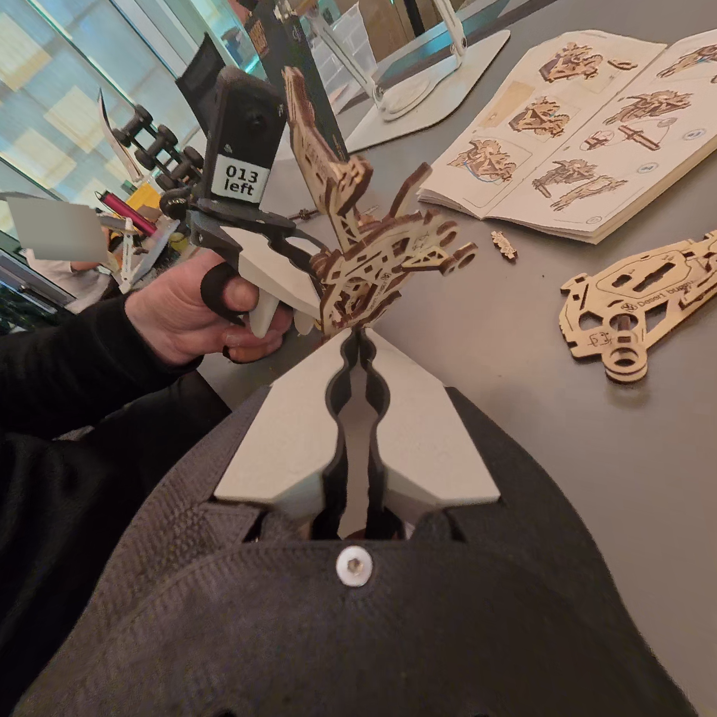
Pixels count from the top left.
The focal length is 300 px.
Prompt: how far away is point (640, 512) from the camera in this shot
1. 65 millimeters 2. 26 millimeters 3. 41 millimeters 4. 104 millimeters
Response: 4.

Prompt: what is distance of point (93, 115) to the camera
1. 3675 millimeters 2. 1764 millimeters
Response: 1.

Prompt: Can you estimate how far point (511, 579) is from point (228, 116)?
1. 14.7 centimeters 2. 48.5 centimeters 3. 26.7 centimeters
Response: 3.

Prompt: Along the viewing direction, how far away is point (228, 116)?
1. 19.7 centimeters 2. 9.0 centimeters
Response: 1.

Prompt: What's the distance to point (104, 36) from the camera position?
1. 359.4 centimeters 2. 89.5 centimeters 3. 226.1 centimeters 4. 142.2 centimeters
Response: 1.

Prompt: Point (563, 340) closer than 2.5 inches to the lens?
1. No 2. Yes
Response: 1.

